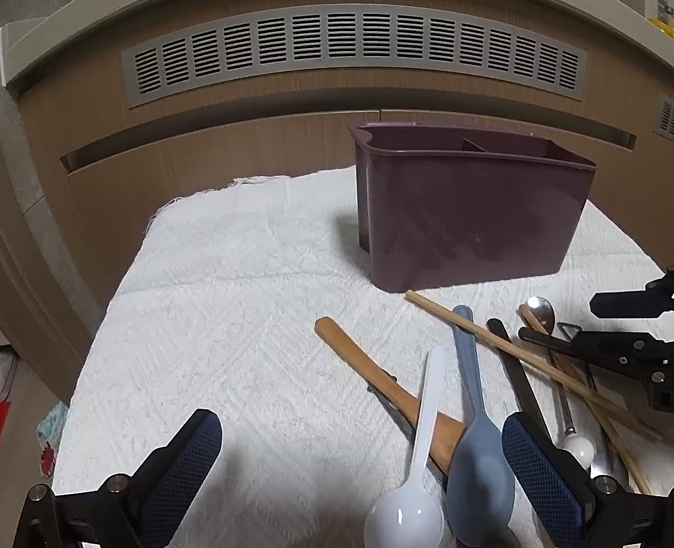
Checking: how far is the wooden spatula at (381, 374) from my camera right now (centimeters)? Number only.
18.2

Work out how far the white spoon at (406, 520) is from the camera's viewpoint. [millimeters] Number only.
116

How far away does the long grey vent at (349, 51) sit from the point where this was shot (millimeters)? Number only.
310

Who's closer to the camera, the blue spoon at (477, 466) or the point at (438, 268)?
blue spoon at (477, 466)

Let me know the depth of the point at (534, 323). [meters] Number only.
0.202

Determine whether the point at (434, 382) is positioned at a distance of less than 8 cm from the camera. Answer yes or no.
No

